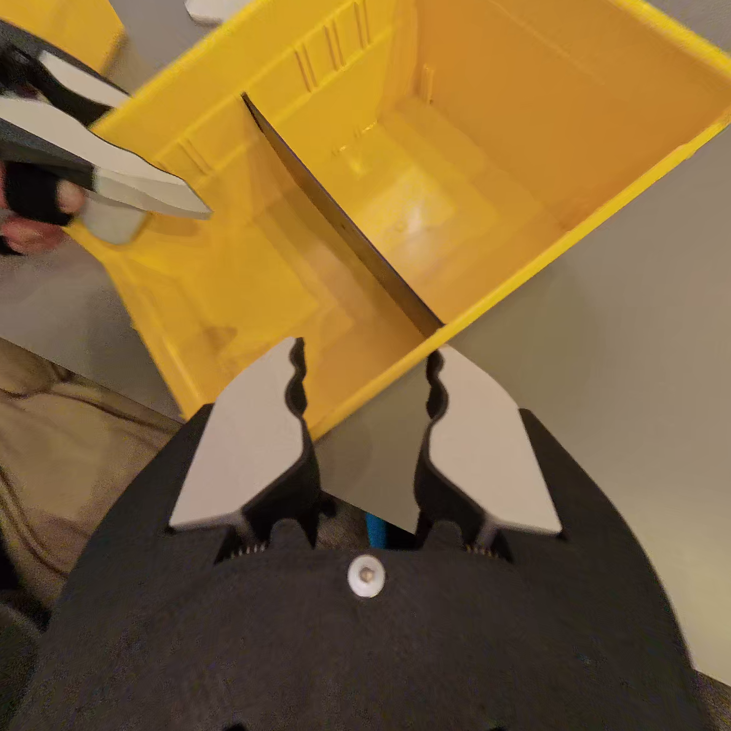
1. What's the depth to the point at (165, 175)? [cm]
17.4
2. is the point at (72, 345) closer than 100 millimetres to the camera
no
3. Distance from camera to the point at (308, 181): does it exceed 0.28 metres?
no
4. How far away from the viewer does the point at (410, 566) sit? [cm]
5.1
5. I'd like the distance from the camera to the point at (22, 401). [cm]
30.8
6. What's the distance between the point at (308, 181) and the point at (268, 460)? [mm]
191
